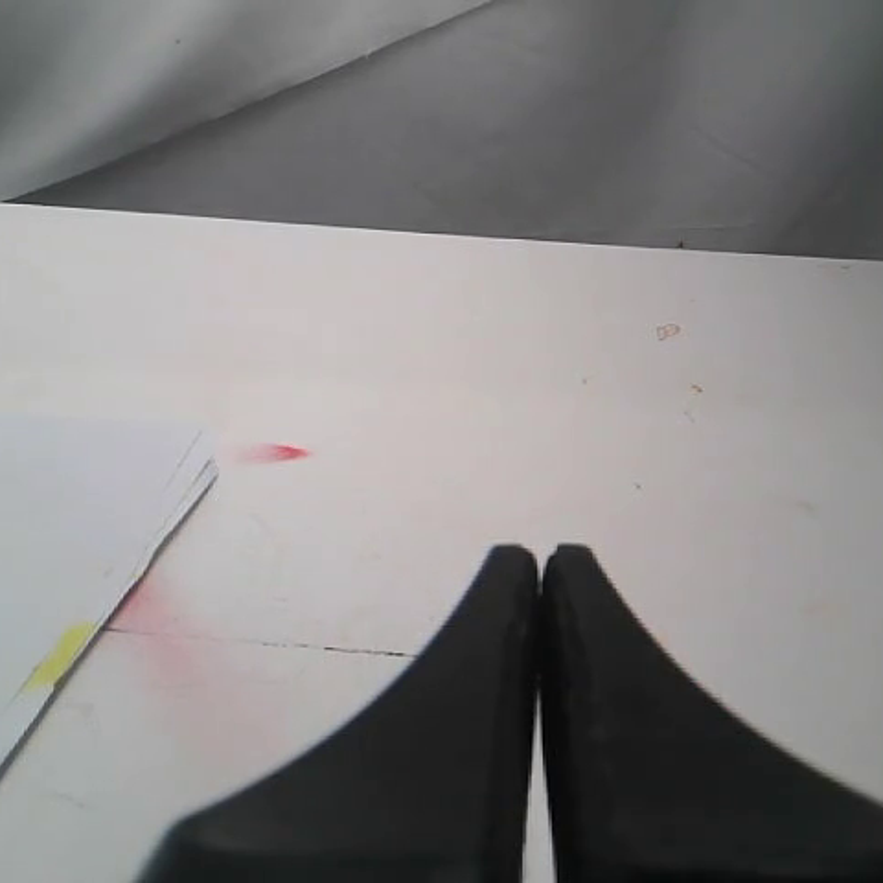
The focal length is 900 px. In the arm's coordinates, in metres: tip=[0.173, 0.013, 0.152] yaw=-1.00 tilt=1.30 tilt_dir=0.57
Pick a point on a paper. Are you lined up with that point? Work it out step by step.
Paper: at (59, 510)
Spot straight below the gripper: below the image
Gap right in the image ≈ -0.195 m
Gap up in the image ≈ 0.216 m
Image right, in the arm's axes = (cos(yaw), sin(yaw)) = (cos(-1.00), sin(-1.00)) = (0.540, -0.841)
Image up, in the arm's axes = (-sin(yaw), cos(yaw)) = (0.841, 0.540)
Move = gap right * image right + gap up * image up = -0.195 * (0.540, -0.841) + 0.216 * (0.841, 0.540) = (0.076, 0.281) m
New position = tip + move = (0.173, 0.013) + (0.076, 0.281) = (0.249, 0.294) m
Length of the move = sqrt(0.076^2 + 0.281^2) = 0.291 m
Lined up (within 0.02 m)? 0.291 >= 0.02, so no
